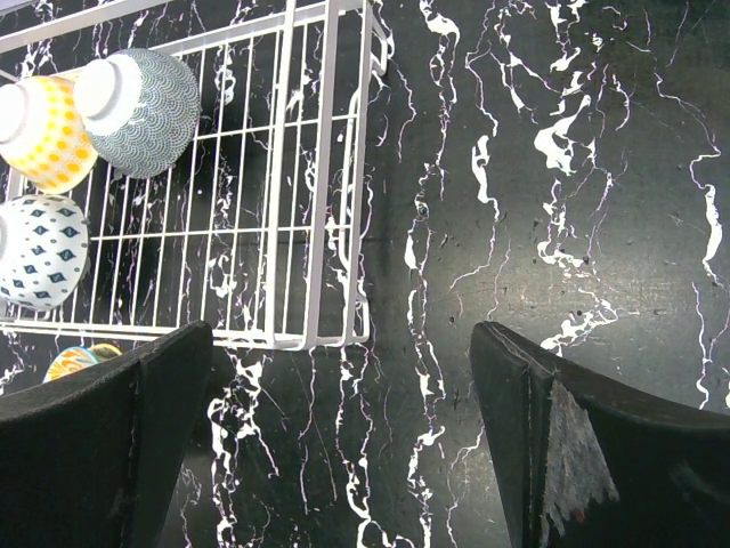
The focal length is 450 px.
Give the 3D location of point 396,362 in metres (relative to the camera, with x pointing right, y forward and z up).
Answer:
(0.024, 0.347, -0.065)

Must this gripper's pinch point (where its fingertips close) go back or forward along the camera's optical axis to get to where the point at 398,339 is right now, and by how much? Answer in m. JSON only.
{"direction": "forward", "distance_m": 0.199}

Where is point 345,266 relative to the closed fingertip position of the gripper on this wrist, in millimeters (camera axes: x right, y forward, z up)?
(-9, 222, 26)

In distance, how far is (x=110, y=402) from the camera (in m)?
0.086

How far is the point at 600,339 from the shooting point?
297 millimetres

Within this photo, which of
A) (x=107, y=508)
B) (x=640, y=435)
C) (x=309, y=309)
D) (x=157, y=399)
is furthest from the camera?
(x=309, y=309)

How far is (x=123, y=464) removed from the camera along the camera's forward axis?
3.59 inches

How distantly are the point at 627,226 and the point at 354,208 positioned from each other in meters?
0.191

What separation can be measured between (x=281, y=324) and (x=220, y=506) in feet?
0.558

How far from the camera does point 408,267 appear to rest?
35.2 cm

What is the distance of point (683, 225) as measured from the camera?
0.938ft

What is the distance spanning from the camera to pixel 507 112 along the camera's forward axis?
1.102ft

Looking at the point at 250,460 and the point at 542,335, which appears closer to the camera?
the point at 542,335

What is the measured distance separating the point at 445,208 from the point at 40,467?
31.1cm

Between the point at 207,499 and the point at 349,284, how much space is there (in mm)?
251

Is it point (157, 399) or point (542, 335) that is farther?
point (542, 335)

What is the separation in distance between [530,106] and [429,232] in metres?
0.118

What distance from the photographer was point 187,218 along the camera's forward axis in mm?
439

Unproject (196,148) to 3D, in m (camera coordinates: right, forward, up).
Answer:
(-0.169, 0.446, 0.129)

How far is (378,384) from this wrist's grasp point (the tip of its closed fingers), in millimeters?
213

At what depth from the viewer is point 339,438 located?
0.358 meters

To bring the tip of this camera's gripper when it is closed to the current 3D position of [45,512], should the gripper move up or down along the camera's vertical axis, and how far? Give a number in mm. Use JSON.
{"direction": "down", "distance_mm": 19}

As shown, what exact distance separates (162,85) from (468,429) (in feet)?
1.185

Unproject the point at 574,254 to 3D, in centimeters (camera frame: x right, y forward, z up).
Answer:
(14.4, 30.8, 1.7)

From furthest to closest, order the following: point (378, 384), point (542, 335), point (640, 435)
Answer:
point (378, 384)
point (542, 335)
point (640, 435)

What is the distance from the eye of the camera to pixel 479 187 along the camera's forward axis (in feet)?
1.107
